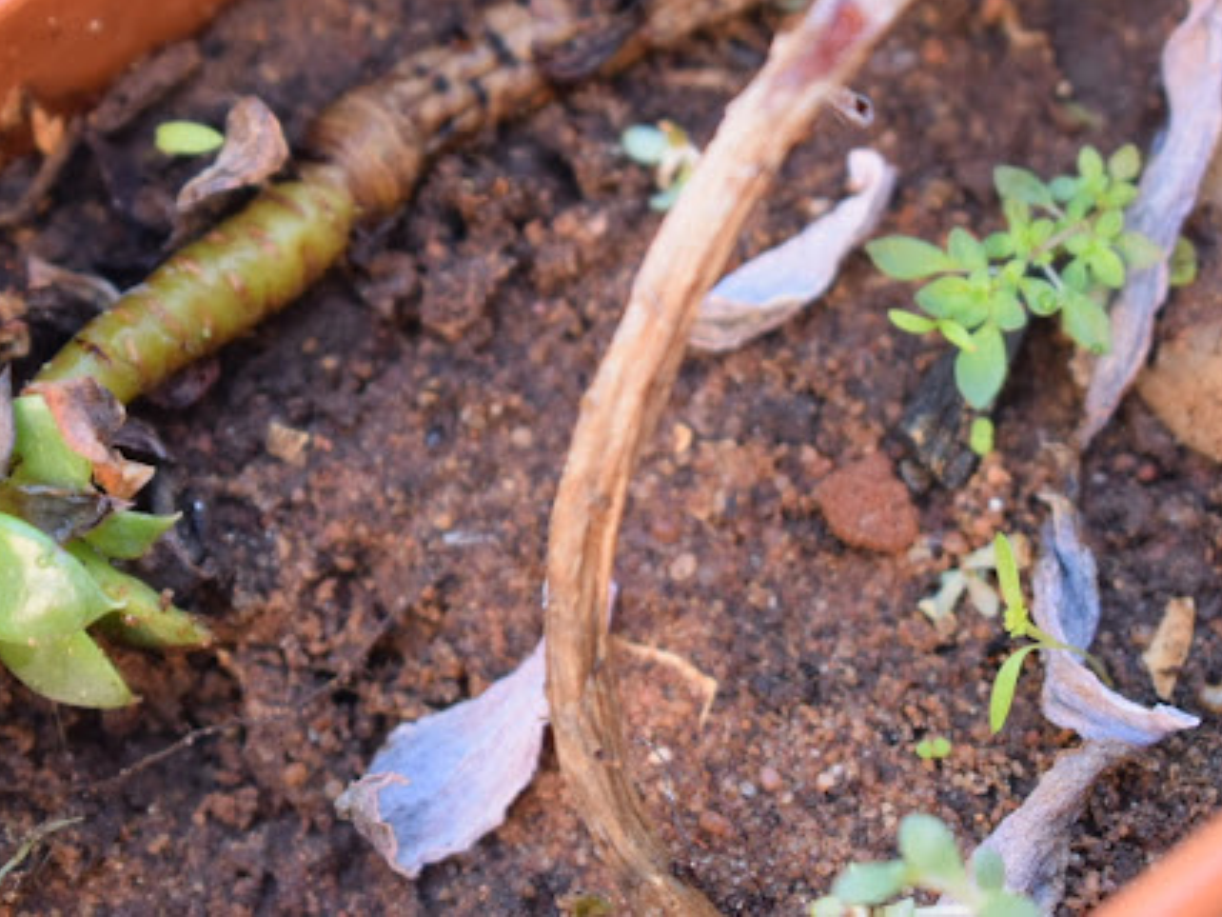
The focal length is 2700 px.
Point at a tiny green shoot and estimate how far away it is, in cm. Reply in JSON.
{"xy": [1026, 267], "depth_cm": 29.7}
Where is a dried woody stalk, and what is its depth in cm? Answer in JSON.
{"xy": [458, 109], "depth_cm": 31.2}
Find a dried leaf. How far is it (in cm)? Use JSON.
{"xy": [1169, 167], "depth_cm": 30.4}
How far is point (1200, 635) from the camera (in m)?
0.284
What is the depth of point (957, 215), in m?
0.309
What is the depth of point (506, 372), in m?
0.305
